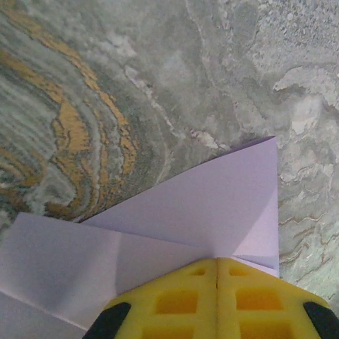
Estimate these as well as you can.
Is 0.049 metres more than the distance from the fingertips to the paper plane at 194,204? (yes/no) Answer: yes
